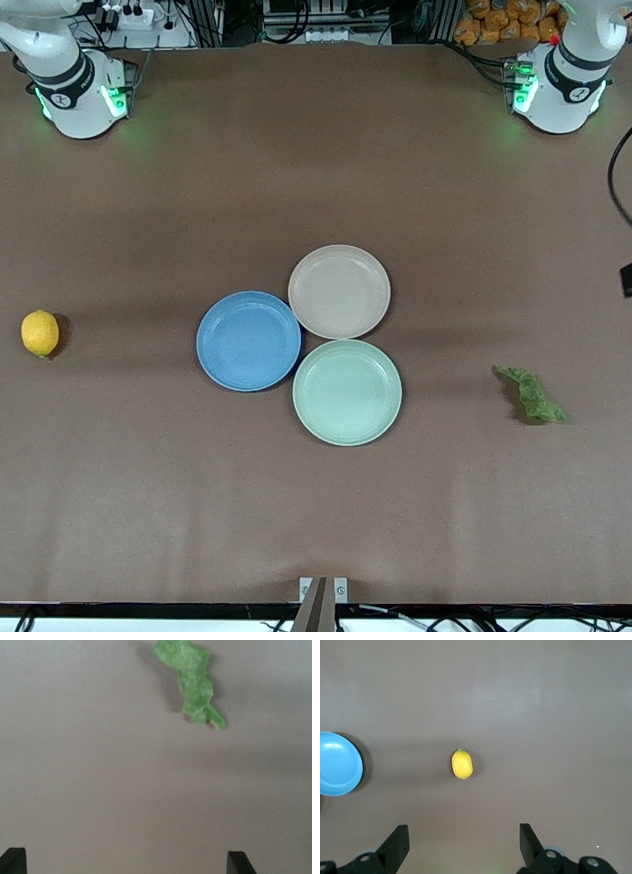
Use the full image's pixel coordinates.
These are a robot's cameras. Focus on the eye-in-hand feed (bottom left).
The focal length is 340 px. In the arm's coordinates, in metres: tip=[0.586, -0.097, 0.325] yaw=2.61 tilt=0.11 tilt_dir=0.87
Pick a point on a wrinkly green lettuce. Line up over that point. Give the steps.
Wrinkly green lettuce: at (191, 681)
Going straight down, the gripper lands at: (145, 736)
Error right in the picture ≈ 0.060 m
Error up in the picture ≈ 0.077 m
Picture right, in the arm's axes = (cos(yaw), sin(yaw)) = (cos(2.61), sin(2.61)) = (-0.862, 0.507)
Picture up, in the arm's axes = (-sin(yaw), cos(yaw)) = (-0.507, -0.862)
Move = error right * picture right + error up * picture up = 0.060 * (-0.862, 0.507) + 0.077 * (-0.507, -0.862) = (-0.091, -0.036) m
Target = tip + move = (0.586, -0.097) + (-0.091, -0.036) = (0.495, -0.133) m
Distance to move = sqrt((-0.091)^2 + (-0.036)^2) = 0.098 m
Lined up before moving (within 0.02 m)? 0.098 >= 0.02, so no
